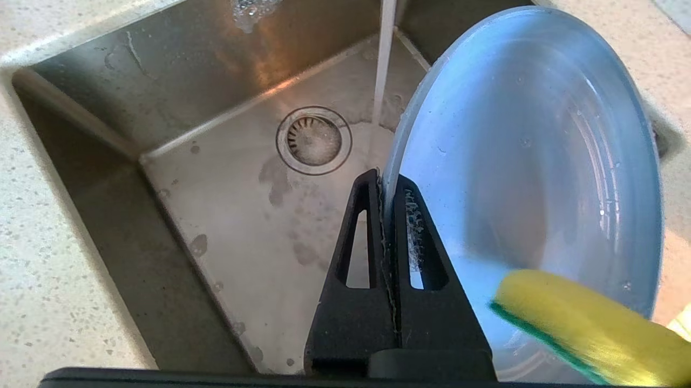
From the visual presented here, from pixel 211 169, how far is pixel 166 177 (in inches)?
2.56

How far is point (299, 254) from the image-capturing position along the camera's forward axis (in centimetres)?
49.2

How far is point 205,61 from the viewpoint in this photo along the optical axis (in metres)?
0.433

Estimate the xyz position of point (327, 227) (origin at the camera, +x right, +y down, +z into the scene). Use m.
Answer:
(-0.028, 0.045, 0.504)

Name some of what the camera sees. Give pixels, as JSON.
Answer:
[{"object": "plate", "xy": [518, 161]}]

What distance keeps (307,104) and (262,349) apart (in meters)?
0.368

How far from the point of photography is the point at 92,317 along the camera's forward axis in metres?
0.250

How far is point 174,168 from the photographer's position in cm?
50.9

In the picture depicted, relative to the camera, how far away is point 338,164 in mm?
534

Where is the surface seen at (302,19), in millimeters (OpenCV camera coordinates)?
(-62, -241, 472)

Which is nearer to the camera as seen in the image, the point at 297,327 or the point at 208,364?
the point at 208,364

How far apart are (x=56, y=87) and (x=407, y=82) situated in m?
0.462

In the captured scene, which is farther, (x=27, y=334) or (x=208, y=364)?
(x=208, y=364)

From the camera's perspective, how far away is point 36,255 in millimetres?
258

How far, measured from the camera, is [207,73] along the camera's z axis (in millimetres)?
453

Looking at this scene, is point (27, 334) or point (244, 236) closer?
point (27, 334)

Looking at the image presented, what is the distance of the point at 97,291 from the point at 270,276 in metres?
0.242

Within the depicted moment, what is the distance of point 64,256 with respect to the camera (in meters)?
0.260
